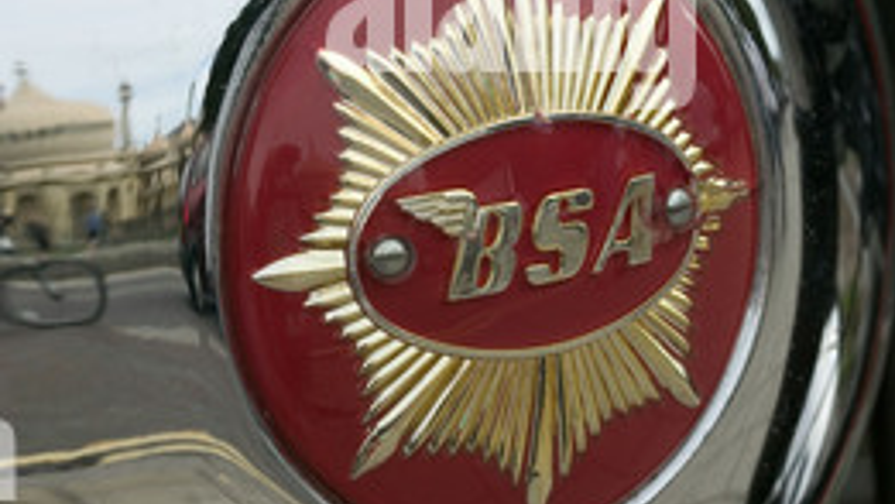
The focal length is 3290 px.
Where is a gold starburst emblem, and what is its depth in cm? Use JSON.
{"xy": [512, 241], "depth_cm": 63.3}
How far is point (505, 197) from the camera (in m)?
0.63
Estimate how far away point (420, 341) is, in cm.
62.8
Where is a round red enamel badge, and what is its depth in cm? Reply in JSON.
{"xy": [488, 224], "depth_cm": 63.1}
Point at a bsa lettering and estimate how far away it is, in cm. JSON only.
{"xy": [550, 238], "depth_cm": 63.7}
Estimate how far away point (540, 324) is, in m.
0.64
